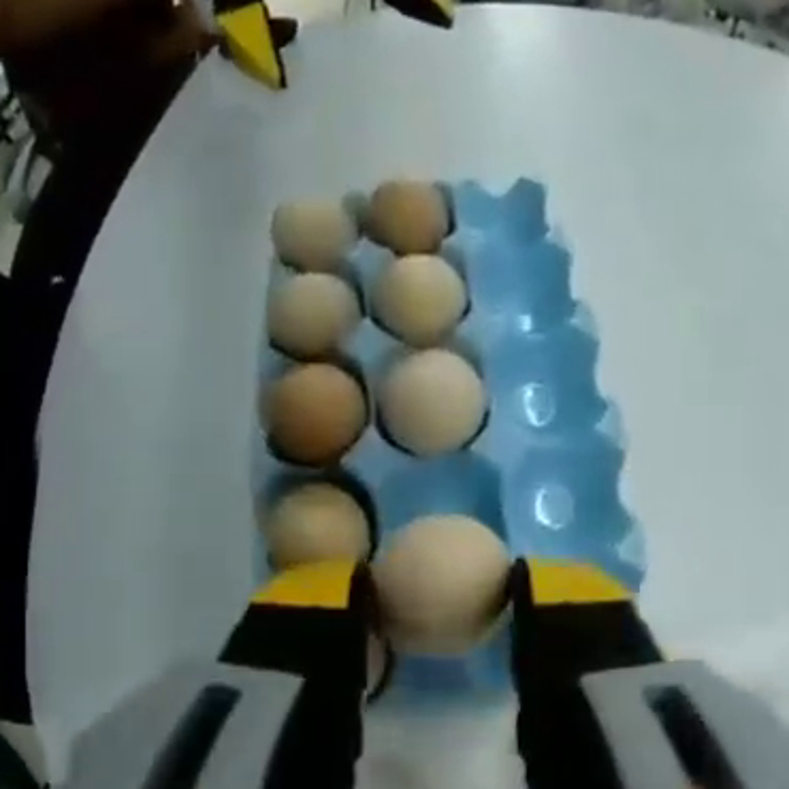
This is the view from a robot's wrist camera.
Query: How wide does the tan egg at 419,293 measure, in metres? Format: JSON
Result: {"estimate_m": 0.037}
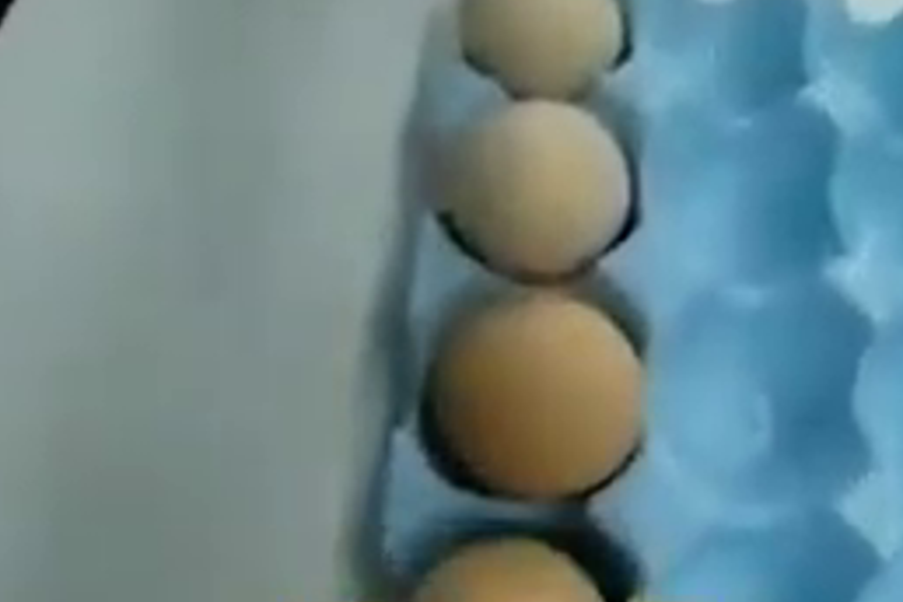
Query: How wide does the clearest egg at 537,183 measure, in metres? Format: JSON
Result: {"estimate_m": 0.037}
